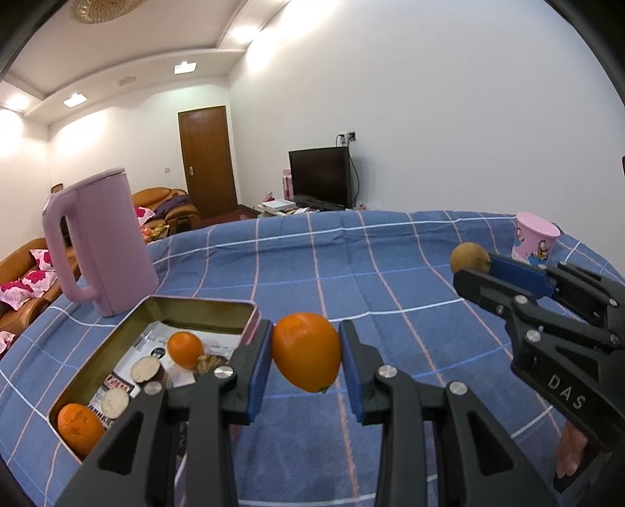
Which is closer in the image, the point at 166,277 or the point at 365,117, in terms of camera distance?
the point at 166,277

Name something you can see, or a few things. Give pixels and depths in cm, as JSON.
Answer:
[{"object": "open tin", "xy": [203, 308], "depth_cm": 23.0}, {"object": "blue checked table", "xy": [352, 273], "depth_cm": 34.2}, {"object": "orange fruit", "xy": [306, 351], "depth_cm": 9.9}]

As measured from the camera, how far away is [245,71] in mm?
2585

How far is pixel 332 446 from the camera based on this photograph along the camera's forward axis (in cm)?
12.9

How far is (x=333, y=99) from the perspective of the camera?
1.513m

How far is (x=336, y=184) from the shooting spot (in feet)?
5.396

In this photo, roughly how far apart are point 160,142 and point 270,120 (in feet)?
7.086

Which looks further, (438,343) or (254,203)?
(254,203)

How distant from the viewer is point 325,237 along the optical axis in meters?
0.380

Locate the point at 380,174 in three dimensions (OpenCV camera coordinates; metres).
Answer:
(0.494, -0.610, 1.440)

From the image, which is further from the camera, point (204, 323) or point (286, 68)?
point (286, 68)

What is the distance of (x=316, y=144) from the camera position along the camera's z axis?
1.912 metres

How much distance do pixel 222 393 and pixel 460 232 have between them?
0.444 metres

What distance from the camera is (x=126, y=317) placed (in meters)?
0.199

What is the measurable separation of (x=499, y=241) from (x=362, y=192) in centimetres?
137.7

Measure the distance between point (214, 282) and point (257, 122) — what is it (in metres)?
3.145

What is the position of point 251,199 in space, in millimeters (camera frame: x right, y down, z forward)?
(-889, -1110, 3760)

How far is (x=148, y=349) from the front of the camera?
0.214 m
